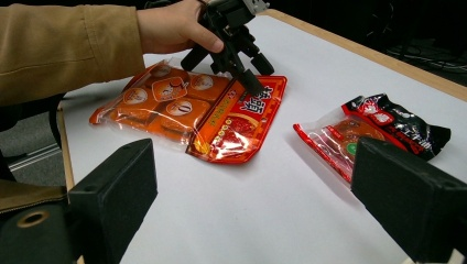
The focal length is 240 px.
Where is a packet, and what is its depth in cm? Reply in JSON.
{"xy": [195, 108], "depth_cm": 34.3}
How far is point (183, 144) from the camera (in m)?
0.317
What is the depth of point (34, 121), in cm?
140.4
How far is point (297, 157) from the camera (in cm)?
29.2
